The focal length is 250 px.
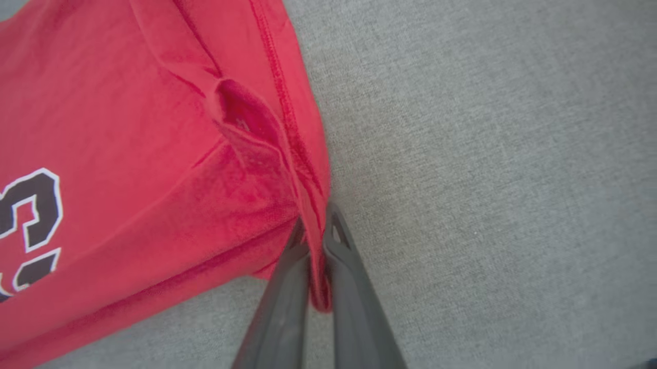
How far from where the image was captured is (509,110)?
0.363ft

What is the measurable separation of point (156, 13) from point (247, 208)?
4.46 inches

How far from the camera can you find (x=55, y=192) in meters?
0.132

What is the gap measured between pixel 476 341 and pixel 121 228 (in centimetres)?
17.1

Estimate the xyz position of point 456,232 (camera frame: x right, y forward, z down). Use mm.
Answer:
(54, 108, 13)

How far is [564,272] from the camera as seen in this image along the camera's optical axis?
101 millimetres

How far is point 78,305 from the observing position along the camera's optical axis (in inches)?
4.69

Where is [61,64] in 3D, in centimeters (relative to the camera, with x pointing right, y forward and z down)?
(-15.4, 13.6, -8.0)

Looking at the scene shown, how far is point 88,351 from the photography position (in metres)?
0.125

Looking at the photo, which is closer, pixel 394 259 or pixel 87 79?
pixel 394 259

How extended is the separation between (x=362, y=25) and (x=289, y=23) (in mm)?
37

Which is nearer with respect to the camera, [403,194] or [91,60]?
[403,194]

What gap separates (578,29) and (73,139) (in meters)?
0.265

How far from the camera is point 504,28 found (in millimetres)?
116

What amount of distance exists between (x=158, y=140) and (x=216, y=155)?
0.115ft

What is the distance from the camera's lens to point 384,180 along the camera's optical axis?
11.3 cm

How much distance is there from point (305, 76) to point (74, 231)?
14.5 centimetres

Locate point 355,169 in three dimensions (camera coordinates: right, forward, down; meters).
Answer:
(0.012, 0.115, -0.015)

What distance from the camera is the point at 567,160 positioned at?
0.106m

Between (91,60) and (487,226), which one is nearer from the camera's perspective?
(487,226)

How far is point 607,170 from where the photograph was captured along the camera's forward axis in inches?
4.06
